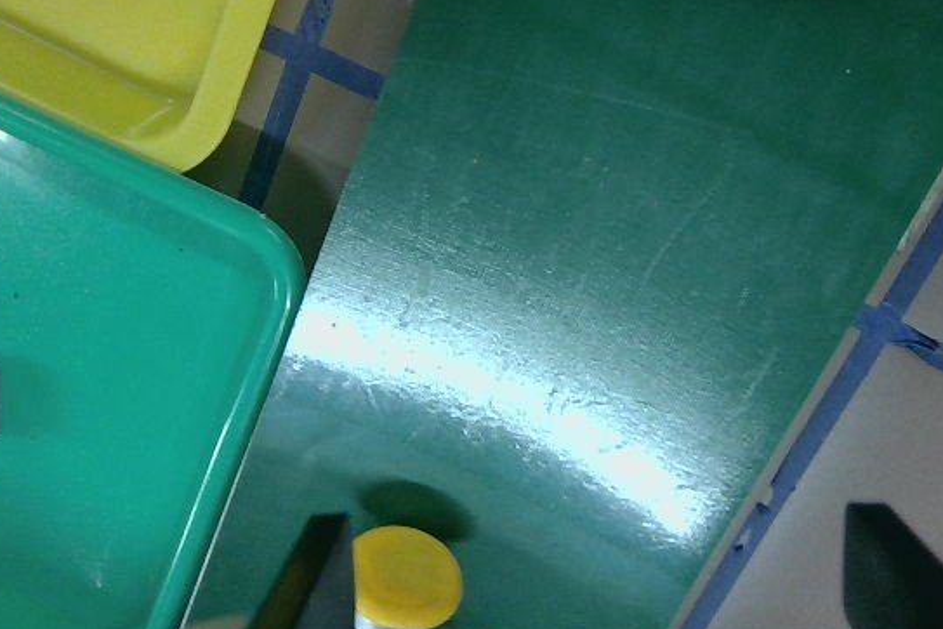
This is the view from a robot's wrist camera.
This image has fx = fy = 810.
1. fingers -> the yellow cap at 408,574: lateral, vertical, depth, in mm? Answer in JSON. Count right and up and forward as positive.
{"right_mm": -50, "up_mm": -55, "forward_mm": 79}
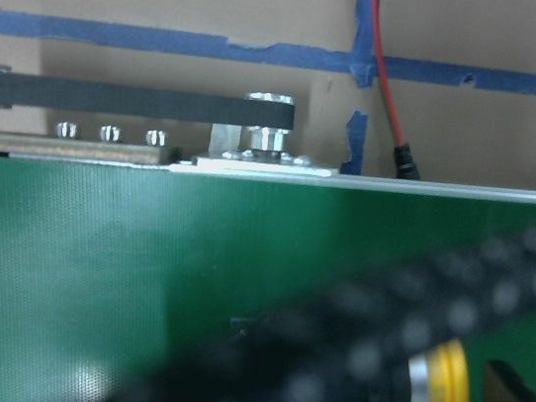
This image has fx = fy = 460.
2. fingers -> the yellow cap: lateral, vertical, depth, in mm? Answer in JSON. Use signs: + is right and up and forward.
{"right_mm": 35, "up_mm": 7, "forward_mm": -3}
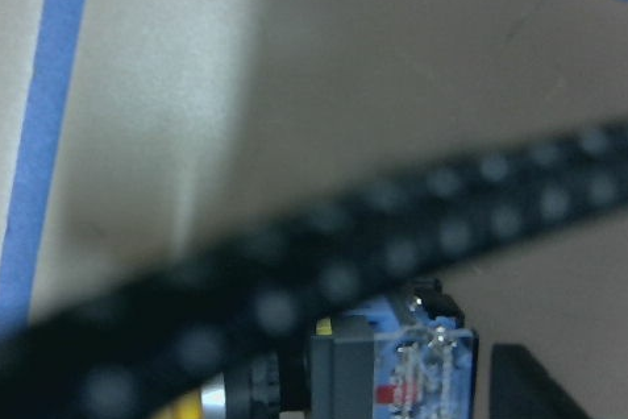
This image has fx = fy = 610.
3. fingers -> the yellow cap at 184,413: lateral, vertical, depth, in mm? Answer in JSON. Count right and up and forward as positive.
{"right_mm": -29, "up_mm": -11, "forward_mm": -6}
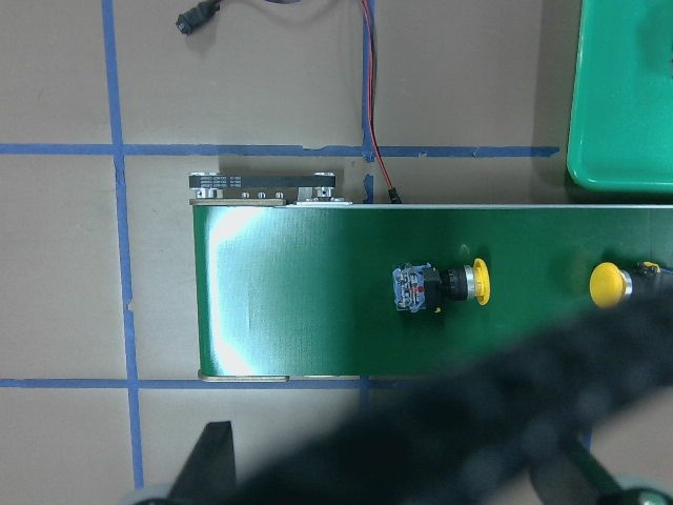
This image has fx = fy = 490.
4. fingers -> the yellow cap at 606,283: lateral, vertical, depth, in mm? Answer in JSON. Use signs: + is right and up and forward.
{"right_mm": 212, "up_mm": 4, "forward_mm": 257}
